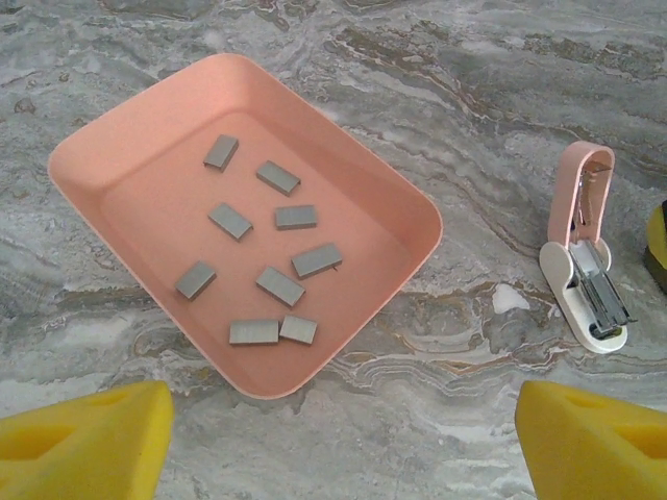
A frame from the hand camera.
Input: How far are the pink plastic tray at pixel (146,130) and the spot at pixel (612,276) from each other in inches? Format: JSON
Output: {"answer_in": 11.7}
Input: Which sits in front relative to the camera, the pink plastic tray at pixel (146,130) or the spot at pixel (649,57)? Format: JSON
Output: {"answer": "pink plastic tray at pixel (146,130)"}
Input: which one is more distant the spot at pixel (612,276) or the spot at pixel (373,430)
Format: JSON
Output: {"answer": "spot at pixel (612,276)"}
